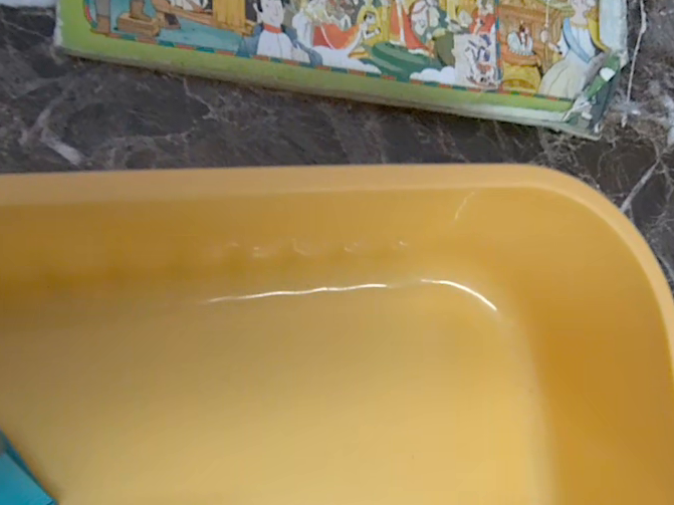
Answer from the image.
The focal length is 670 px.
**Question:** By what amount is point [453, 360] deeper than point [34, 195]?
**Answer:** 8.5 cm

**Question:** How much further from the camera does point [616, 82] appear to be than point [542, 392]?
**Answer:** 4.6 cm

**Question:** For this image, determine the depth of point [199, 399].
**Answer:** 19.9 cm

